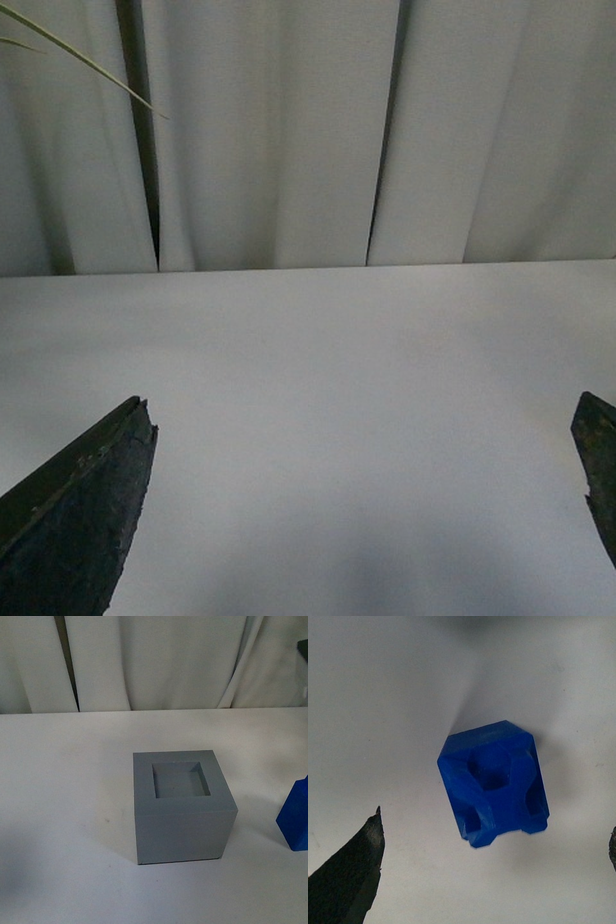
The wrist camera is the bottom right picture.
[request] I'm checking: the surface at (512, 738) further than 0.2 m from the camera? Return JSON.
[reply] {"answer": false}
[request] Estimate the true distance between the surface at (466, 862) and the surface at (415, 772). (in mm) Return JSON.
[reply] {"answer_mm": 81}
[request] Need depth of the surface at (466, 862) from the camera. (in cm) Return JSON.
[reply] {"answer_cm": 20.7}
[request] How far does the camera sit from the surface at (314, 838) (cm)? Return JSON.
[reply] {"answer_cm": 19.9}
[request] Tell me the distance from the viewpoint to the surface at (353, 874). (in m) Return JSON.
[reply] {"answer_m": 0.077}
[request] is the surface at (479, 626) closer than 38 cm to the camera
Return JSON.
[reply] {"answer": true}
